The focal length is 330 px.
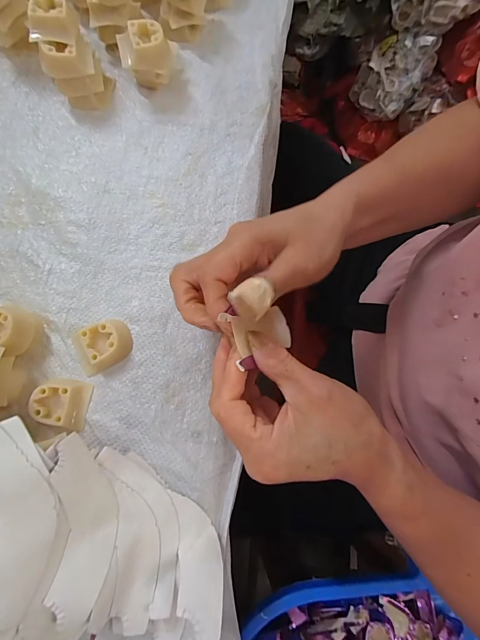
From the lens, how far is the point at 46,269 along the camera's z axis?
0.939ft

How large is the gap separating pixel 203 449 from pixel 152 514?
5.7 cm

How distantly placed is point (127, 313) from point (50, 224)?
0.377 ft

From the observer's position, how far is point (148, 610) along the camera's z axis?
0.22 meters

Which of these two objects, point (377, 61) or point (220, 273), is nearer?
point (220, 273)

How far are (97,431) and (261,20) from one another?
43.4 centimetres

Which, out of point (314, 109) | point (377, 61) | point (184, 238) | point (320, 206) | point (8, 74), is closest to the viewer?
point (320, 206)

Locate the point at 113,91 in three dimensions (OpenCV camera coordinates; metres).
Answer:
(-0.129, -0.231, 0.330)

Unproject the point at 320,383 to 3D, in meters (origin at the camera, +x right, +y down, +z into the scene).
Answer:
(0.045, 0.036, 0.189)

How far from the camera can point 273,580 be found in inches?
20.93

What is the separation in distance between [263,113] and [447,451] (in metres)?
0.35

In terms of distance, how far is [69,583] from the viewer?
0.20 metres

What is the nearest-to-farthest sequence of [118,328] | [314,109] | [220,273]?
[220,273] < [118,328] < [314,109]

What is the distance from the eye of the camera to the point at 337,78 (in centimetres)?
112.9

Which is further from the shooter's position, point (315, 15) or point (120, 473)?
point (315, 15)

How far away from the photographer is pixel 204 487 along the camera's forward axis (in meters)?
0.25

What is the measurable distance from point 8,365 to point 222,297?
196mm

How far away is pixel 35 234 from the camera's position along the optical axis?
29.5 centimetres

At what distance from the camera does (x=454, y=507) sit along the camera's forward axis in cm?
20.9

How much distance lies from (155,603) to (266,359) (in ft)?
0.61

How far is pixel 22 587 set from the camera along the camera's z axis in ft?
0.60

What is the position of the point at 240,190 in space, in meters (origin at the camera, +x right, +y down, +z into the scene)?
(-0.001, -0.119, 0.309)
